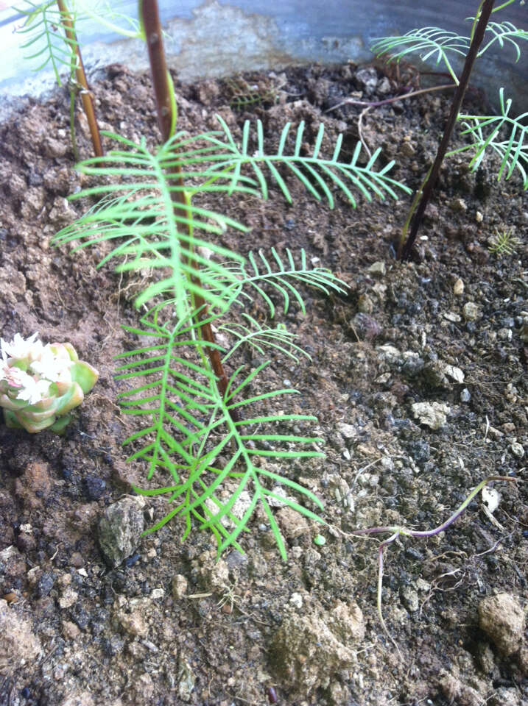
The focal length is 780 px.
Quick one: is the gray stone at column 121, row 529 under 3 centimetres wide? Yes.
How long is the gray stone at column 121, row 529 physically? [centimeters] Just the number. 1.9
Does the small rock at column 311, row 650 measure less than 1.3 centimetres from side to side? No.
How far is the small rock at column 311, row 650 from where the picture was taken? [centimeters] Just the number. 20.0
What is the true 3D distance from the twig on soil at column 413, row 533 to the small rock at column 311, row 650? [centimeters] Just the number. 4.7
